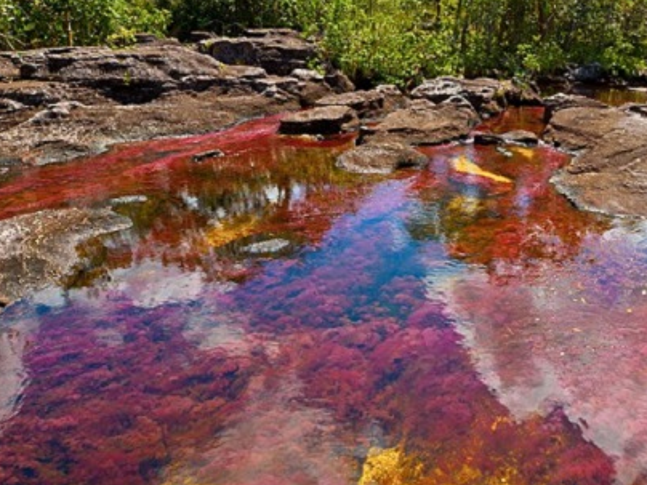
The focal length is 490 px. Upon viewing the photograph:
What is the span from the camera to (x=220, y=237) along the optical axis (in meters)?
7.19

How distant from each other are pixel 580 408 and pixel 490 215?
4138mm

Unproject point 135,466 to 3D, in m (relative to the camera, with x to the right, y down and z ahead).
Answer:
(-1.14, 1.42, 3.77)

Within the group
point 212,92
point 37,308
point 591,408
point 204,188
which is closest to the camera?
point 591,408

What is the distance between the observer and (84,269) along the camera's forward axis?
6.46 meters

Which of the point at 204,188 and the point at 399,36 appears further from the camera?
the point at 399,36

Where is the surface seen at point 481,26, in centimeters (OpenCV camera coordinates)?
(819, -1124, 2339)

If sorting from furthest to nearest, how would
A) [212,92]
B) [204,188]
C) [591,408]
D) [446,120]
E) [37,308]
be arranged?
[212,92], [446,120], [204,188], [37,308], [591,408]

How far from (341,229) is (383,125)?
247 inches

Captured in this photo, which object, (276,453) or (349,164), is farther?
(349,164)

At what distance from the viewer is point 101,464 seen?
3.82 m

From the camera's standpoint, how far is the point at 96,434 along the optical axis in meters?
4.08

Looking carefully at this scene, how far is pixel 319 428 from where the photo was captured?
385cm

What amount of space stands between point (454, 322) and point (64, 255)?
4653 millimetres

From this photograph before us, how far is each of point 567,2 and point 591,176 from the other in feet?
59.0

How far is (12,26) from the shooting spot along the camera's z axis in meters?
15.7

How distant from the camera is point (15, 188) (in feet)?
30.9

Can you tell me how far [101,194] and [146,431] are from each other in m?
5.83

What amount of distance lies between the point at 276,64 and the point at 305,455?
652 inches

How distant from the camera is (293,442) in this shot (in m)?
3.75

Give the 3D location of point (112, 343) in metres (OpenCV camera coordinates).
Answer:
(-1.78, 0.85, 5.09)

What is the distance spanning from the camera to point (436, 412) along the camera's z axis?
12.5ft

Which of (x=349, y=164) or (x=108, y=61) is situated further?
(x=108, y=61)
